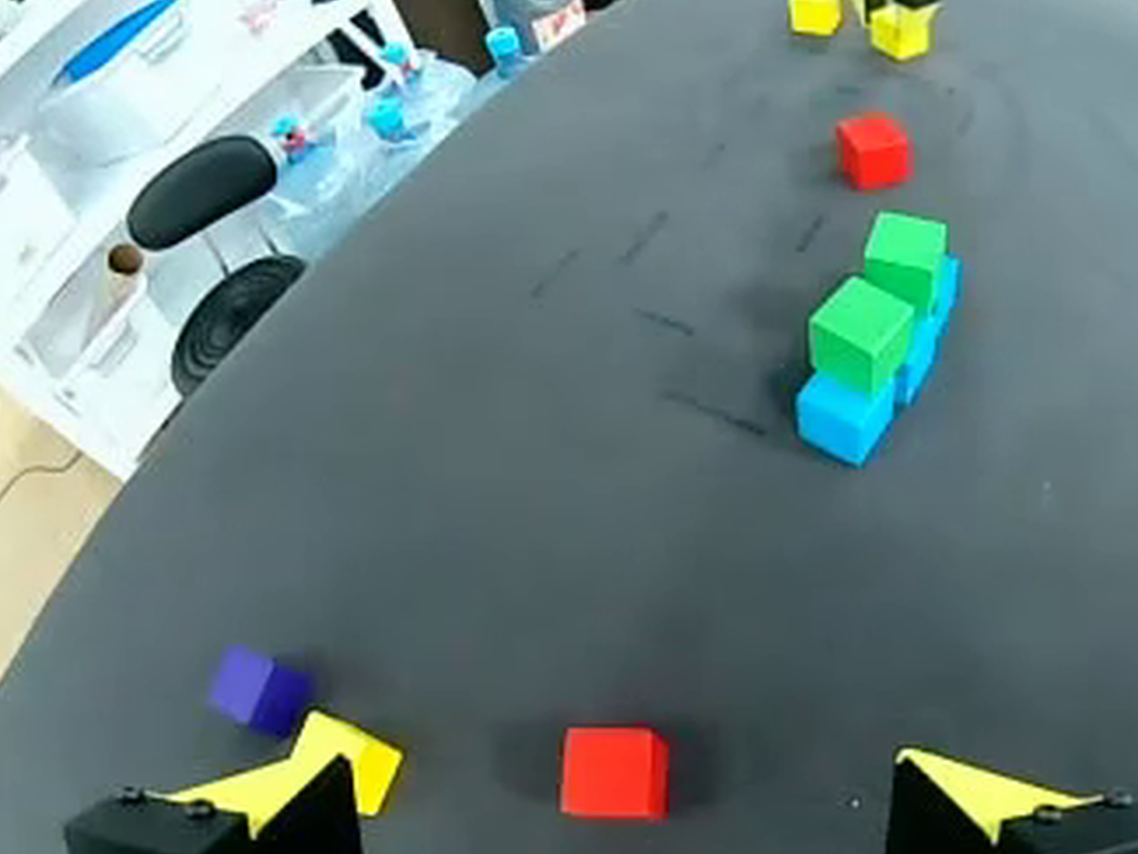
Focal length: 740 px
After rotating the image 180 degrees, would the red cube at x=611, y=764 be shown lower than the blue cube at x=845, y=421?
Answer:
No.
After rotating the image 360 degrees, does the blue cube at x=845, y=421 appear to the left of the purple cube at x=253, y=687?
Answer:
No.
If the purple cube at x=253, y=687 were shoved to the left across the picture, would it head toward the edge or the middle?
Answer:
The edge.
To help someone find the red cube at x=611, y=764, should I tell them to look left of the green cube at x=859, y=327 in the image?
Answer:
Yes.
